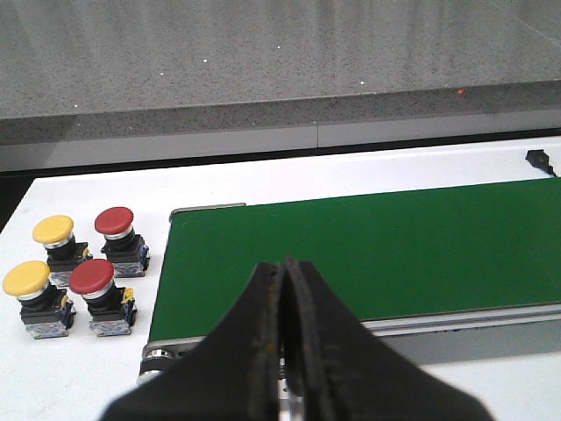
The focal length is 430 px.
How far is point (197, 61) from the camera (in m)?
0.686
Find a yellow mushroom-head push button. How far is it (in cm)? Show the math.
Position in the image: (47, 311)
Edges: (20, 264), (61, 336)
Size in pixels = √((61 − 20)² + (336 − 264)²) = 83 px
Actual size ≈ 8.0 cm
Distance from the camera = focal length × actual size / size in pixels = 430 × 8.0 / 83 = 41.4 cm
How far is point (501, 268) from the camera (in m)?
0.364
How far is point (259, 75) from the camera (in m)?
0.632
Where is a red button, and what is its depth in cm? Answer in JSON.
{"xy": [92, 275], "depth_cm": 37.3}
